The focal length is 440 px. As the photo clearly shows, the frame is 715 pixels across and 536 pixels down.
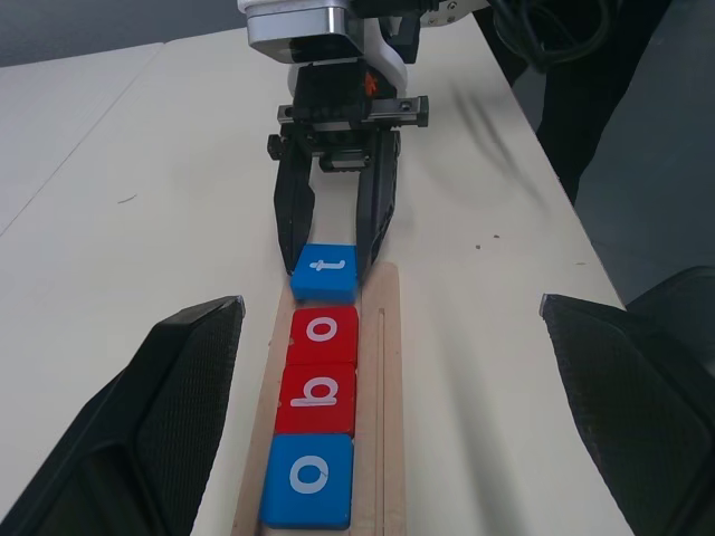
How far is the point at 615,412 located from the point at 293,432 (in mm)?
115

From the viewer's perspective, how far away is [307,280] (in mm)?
212

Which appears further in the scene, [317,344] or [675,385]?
[317,344]

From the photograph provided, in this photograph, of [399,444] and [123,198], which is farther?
[123,198]

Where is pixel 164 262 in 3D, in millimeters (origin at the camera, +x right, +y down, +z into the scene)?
(-119, -5, 267)

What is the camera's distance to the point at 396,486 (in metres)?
0.16

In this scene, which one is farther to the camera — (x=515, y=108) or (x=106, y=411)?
(x=515, y=108)

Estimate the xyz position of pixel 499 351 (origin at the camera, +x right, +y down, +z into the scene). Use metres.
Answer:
(0.063, 0.036, 0.197)

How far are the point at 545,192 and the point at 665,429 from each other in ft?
0.75

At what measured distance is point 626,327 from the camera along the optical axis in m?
0.08

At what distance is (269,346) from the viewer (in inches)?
8.12

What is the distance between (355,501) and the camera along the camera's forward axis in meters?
0.15

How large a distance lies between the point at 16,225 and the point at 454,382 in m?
0.34

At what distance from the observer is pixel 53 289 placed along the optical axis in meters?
0.27

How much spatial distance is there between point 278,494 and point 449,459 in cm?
6.5

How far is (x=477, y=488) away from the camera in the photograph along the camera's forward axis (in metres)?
0.16

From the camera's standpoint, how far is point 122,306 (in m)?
0.25

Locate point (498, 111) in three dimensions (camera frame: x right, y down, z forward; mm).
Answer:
(107, -123, 336)

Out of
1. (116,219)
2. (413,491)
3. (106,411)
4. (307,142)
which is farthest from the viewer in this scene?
(116,219)

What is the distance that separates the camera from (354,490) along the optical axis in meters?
0.15

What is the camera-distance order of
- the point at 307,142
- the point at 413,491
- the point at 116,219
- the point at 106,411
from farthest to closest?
the point at 116,219
the point at 307,142
the point at 413,491
the point at 106,411

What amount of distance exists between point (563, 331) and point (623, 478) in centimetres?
3.0

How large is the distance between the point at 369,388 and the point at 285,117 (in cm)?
14.3
